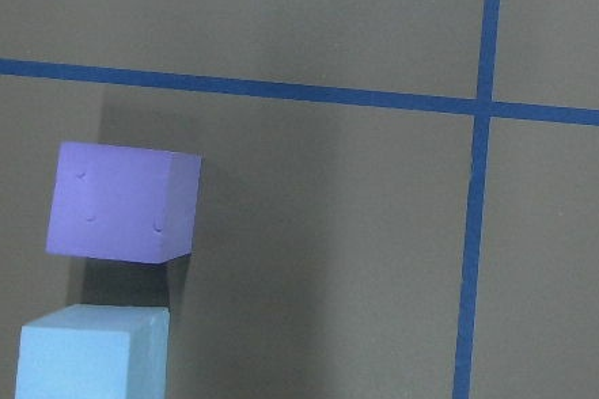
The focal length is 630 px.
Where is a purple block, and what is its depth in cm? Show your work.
Pixel: (122, 200)
Endpoints: (53, 196), (195, 211)
Size in the image = sqrt((195 - 53)**2 + (211 - 196)**2) = 143 px
True size ~ 8.0 cm
Distance = focal length * true size / size in the image = 630 * 8.0 / 143 = 35.2 cm
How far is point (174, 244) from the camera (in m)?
0.356
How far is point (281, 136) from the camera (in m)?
0.399
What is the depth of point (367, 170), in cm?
39.7
